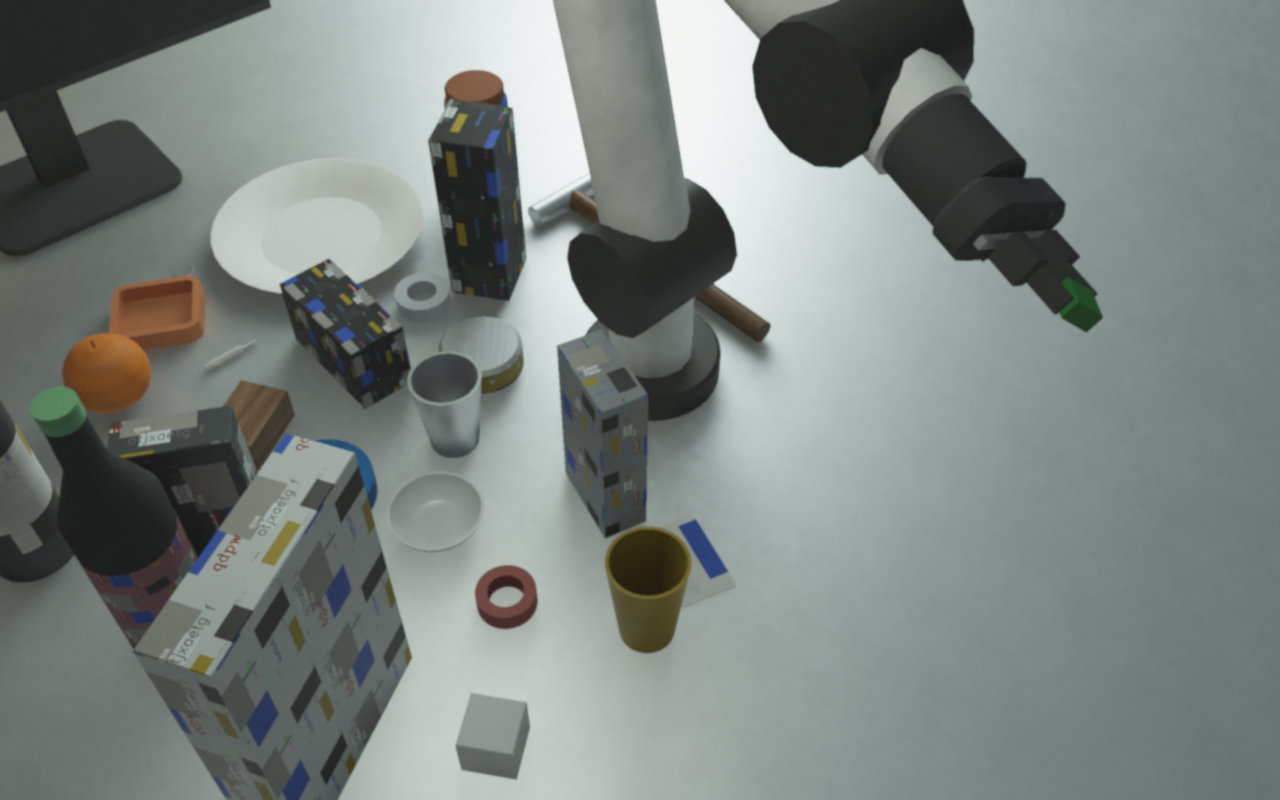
Say whether the surface at column 115, row 163 is located less than 70 centimeters from the camera that shot this. True or false?
Answer:
False.
Guess how far the cup seen at column 647, row 574 is from the lens. Measure in centimeters.
Answer:
Approx. 100.2 centimeters.
Estimate the true distance between the bottle seen at column 113, row 517 and the block seen at column 493, row 736. Measure in centimeters.
Answer:
Approx. 32.2 centimeters.
In this picture, how far from the camera is the box seen at column 479, row 198 (centimeters)?
Answer:
Approx. 118.7 centimeters.
